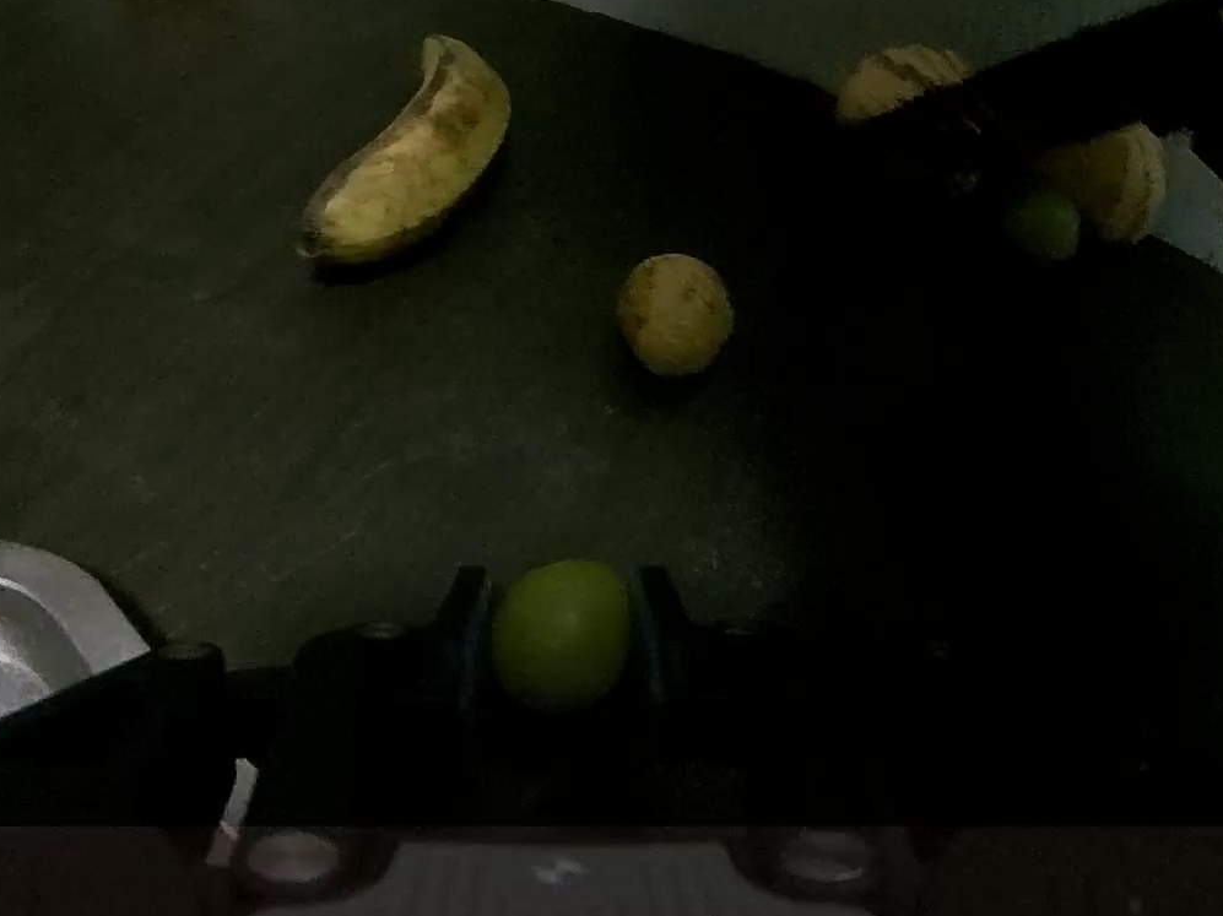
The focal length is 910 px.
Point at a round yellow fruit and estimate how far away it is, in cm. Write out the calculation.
Pixel: (675, 314)
Endpoints: (655, 255), (695, 376)
Span in the image = √((695 - 655)² + (376 - 255)²) = 127 px
True span ≈ 2.9 cm
Depth = focal length · true span / span in the image = 910 · 2.9 / 127 = 20.8 cm
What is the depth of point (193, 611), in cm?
16.7
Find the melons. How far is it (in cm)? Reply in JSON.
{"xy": [1132, 180], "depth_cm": 25.0}
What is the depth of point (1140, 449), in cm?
22.0
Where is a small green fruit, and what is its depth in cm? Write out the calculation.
Pixel: (561, 648)
Endpoints: (563, 559), (563, 711)
Span in the image = 711 - 559 = 152 px
True span ≈ 2.6 cm
Depth = focal length · true span / span in the image = 910 · 2.6 / 152 = 15.6 cm
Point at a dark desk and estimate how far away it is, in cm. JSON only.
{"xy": [61, 308], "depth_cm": 21.7}
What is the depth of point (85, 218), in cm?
24.1
